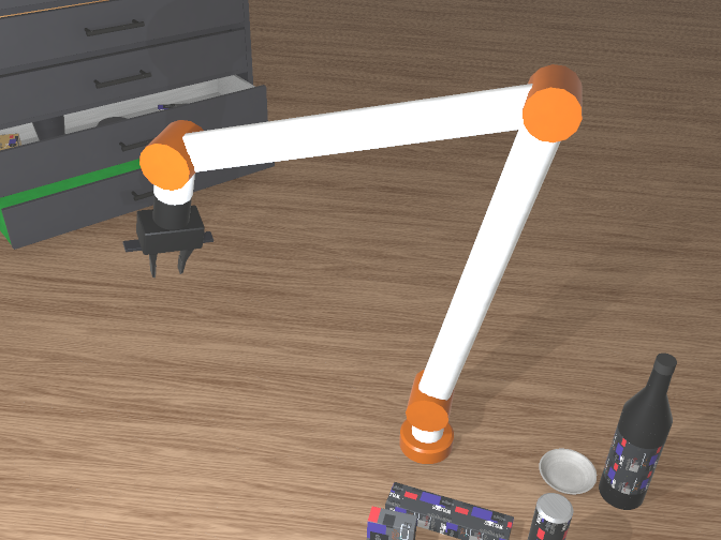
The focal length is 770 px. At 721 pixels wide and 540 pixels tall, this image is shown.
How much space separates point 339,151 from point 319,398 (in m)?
0.584

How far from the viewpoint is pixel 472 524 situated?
1.193 metres

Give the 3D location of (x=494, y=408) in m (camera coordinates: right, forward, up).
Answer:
(0.251, 1.441, -0.261)

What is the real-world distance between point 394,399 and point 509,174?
1.956 feet

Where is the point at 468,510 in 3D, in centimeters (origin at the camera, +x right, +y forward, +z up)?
(17.0, 121.4, -38.0)

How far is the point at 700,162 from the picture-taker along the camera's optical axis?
2.282 m

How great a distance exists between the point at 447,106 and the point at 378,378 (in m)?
0.680

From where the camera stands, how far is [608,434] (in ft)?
4.570

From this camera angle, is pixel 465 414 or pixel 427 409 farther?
pixel 465 414

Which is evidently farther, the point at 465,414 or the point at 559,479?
the point at 465,414

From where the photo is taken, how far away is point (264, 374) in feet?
4.935

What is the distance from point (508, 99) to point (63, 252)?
1.237 m

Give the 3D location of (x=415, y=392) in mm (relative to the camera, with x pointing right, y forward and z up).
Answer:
(92, 1279, -204)

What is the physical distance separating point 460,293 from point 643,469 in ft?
1.360

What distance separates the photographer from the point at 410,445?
132.1 cm

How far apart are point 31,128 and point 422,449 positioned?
4.263ft

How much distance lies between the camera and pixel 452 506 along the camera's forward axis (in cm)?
122.0

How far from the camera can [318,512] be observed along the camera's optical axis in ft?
4.096

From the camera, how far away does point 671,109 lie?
2592mm

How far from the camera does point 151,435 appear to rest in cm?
137.5
